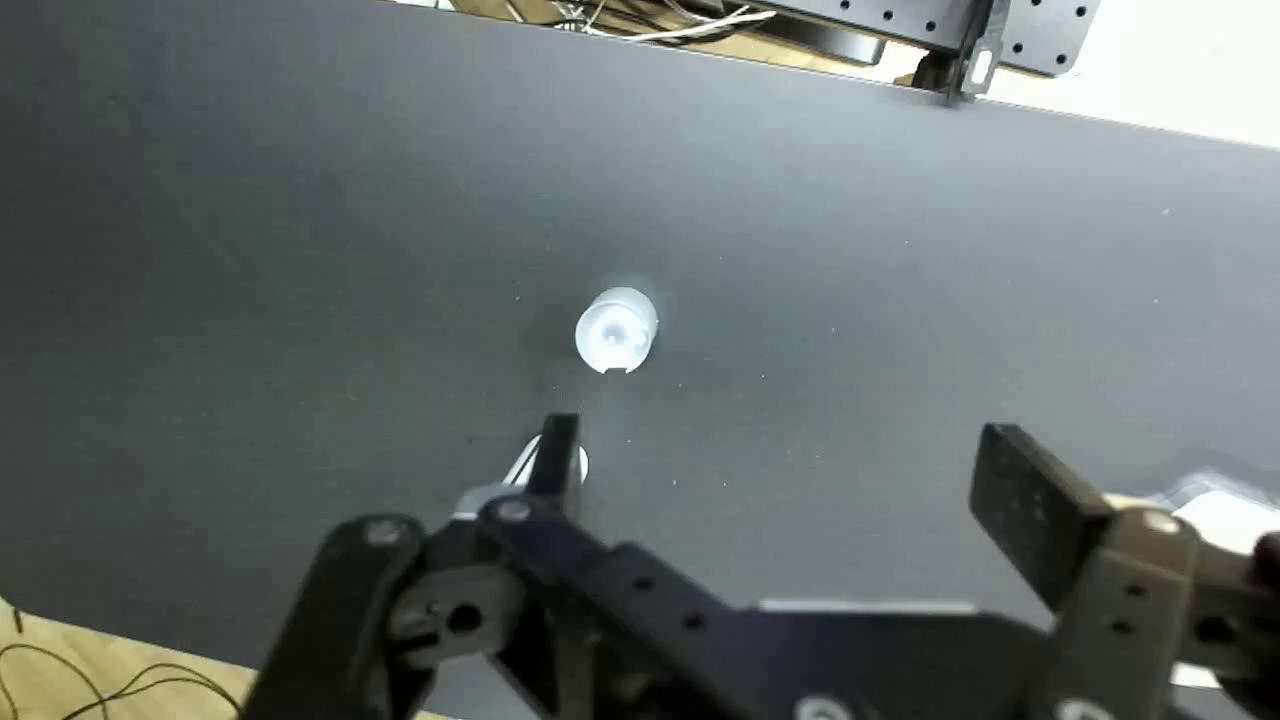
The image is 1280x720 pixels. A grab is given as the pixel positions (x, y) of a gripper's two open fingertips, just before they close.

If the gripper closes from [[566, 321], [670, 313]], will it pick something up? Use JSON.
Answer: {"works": true}

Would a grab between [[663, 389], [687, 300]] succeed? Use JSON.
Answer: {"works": false, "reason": "misses"}

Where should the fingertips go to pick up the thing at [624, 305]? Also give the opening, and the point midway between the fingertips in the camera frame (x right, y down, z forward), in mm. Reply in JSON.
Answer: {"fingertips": [[576, 303], [661, 348]], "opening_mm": 79, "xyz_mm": [-21, -31, 605]}

